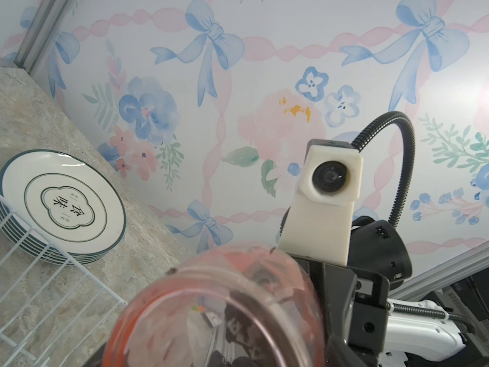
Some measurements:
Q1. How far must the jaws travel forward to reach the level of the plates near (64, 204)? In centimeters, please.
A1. Roughly 33.7 centimeters.

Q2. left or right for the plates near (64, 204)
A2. Looks like left.

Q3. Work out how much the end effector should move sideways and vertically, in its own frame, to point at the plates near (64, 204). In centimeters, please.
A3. Move the gripper 25.3 centimeters to the left and 10.9 centimeters down.

